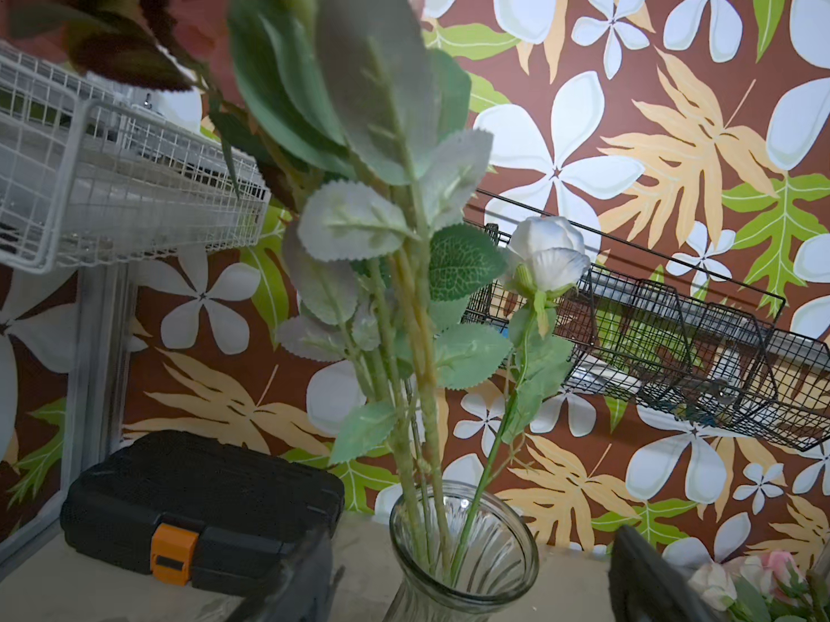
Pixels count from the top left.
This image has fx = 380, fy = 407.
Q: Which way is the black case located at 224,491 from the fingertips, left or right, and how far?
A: 26.6 centimeters left.
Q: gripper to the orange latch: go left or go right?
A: Left.
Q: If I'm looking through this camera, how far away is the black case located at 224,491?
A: About 40.7 centimeters.
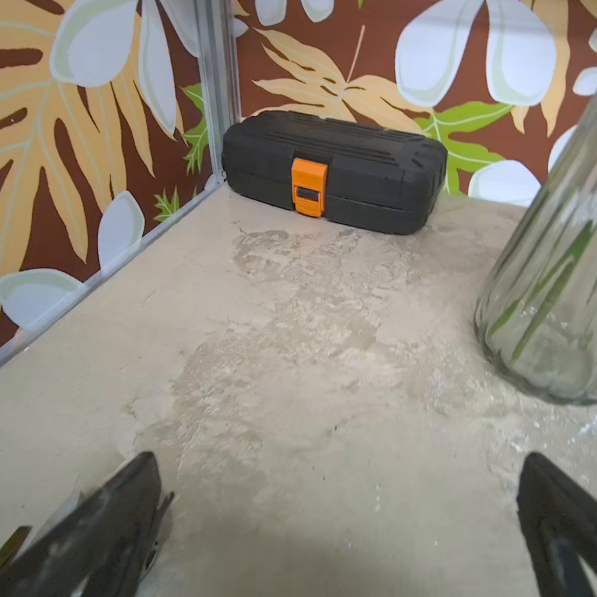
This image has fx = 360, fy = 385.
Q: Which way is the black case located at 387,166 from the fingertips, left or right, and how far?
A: 4.6 centimeters right.
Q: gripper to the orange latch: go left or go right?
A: Left.
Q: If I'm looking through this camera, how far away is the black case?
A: About 35.3 centimeters.
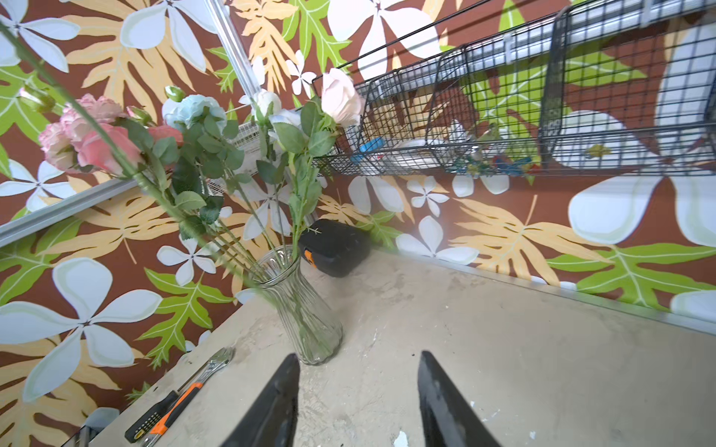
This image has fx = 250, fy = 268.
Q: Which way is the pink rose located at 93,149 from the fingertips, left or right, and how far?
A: 29.9 centimeters left.
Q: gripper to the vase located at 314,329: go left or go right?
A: Left.
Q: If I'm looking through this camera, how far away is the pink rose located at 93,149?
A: About 28.2 centimeters.
